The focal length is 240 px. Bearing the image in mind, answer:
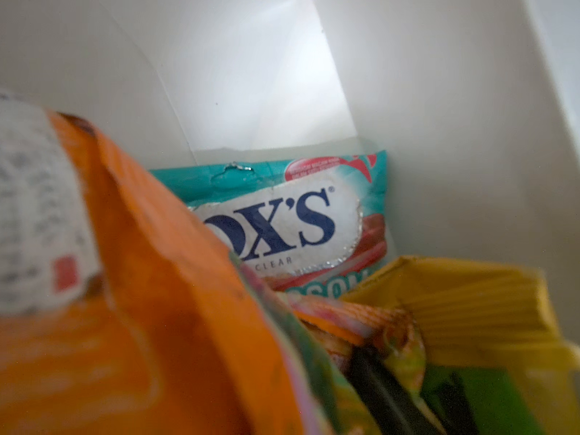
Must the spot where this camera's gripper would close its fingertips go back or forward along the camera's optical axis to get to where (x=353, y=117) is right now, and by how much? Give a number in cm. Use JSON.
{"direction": "forward", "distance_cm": 1.8}

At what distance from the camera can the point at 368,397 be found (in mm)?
73

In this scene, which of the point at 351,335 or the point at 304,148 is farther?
the point at 304,148

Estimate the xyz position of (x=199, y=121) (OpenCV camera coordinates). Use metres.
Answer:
(-0.040, -0.040, 0.104)

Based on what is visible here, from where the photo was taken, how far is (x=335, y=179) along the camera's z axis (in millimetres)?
102

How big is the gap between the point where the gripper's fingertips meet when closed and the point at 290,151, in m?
0.083

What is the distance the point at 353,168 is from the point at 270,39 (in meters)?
0.062

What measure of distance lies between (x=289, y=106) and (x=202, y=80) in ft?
0.126

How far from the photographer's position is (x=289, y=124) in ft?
0.357

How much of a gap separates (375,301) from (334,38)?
0.326ft

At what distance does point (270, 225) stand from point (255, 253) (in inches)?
0.47

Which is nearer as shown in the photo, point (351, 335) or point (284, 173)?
point (351, 335)

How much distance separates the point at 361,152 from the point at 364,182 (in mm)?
16

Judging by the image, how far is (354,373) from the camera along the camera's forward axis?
0.257 ft

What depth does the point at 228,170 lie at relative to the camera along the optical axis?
10.2cm

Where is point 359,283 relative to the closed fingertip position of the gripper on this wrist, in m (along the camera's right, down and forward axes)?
(0.034, -0.029, 0.000)

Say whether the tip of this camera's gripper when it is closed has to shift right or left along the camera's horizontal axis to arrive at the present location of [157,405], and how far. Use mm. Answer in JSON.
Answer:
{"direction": "left", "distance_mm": 16}

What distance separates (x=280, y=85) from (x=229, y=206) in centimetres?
5.4

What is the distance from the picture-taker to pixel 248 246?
0.307 ft

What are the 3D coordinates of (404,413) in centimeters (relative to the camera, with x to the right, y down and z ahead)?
(2.9, 4.7, 6.4)

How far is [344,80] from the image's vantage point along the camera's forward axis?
107 millimetres

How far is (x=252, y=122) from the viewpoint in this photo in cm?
10.7

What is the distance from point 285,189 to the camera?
3.90 inches

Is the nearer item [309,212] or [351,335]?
[351,335]

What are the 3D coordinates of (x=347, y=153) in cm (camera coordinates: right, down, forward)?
(2.6, -2.7, 11.4)
